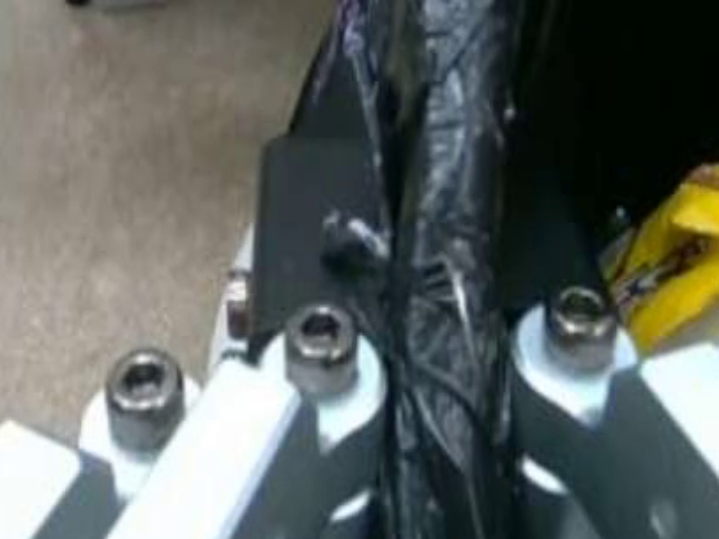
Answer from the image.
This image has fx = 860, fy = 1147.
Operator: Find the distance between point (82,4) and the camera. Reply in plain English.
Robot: The camera is separated from point (82,4) by 570 mm.
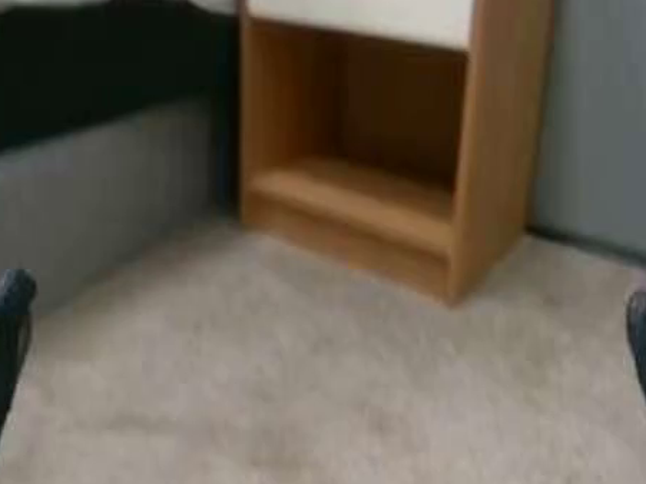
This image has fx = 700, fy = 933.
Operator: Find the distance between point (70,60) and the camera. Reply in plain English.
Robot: The camera is separated from point (70,60) by 859 mm.
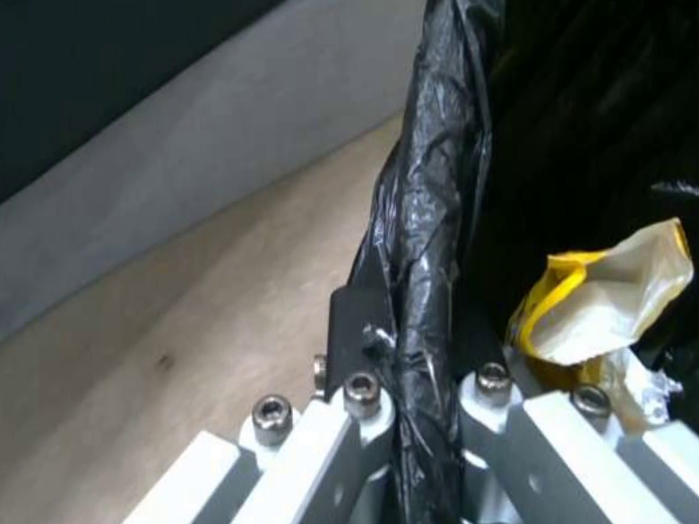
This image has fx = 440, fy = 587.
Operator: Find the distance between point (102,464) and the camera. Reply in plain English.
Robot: The camera is separated from point (102,464) by 430 mm.
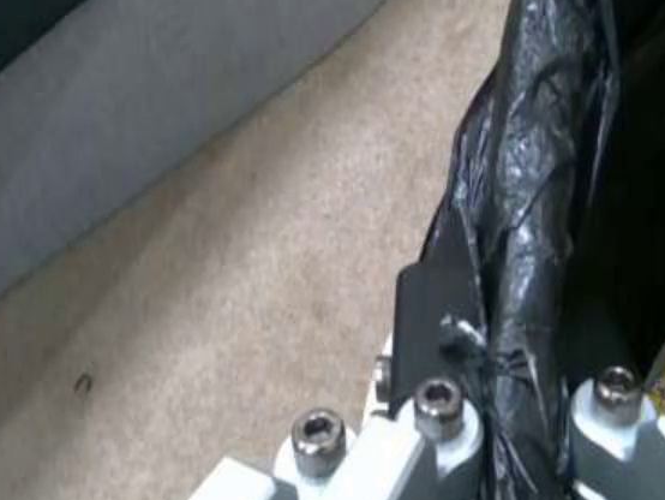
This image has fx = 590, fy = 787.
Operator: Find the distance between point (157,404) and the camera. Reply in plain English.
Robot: The camera is separated from point (157,404) by 513 mm.
